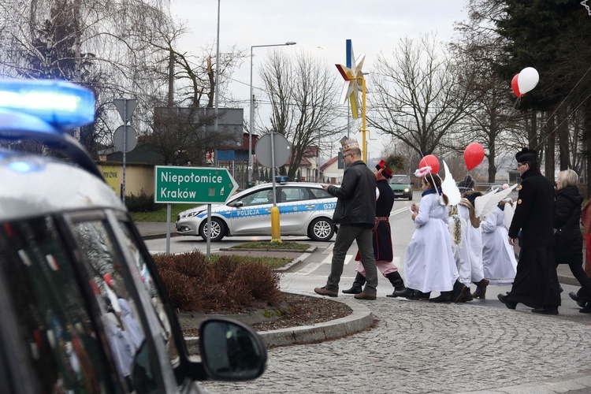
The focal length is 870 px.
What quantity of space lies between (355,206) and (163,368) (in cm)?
852

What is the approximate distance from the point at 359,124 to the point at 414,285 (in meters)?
50.8

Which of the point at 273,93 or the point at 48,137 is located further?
the point at 273,93

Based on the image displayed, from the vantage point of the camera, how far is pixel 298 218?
2242 centimetres

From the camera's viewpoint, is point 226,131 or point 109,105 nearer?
point 109,105

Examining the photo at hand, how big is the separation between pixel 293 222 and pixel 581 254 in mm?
11716

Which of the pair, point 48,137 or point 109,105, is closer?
point 48,137

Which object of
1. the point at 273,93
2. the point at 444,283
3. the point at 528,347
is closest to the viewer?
the point at 528,347

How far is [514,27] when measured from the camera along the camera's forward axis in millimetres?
25797

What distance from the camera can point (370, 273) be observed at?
10.6m

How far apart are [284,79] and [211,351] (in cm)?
5890

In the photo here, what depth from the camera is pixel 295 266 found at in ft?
52.7

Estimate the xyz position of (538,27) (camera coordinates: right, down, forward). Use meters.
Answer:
(6.93, -4.82, 24.91)

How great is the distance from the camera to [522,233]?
1087 cm

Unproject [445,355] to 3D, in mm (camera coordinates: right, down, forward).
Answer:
(1254, 1326, 7297)

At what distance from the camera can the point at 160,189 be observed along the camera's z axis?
1155 centimetres

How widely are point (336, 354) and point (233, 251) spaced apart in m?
11.5

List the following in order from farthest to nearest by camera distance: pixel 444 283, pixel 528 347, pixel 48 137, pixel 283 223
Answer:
pixel 283 223, pixel 444 283, pixel 528 347, pixel 48 137

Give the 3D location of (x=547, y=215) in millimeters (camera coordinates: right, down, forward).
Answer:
(3042, 224, 10555)

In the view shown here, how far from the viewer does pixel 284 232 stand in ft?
74.4

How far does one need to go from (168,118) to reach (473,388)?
28048 mm

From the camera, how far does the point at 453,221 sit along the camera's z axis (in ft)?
38.0

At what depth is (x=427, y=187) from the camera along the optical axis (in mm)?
11422
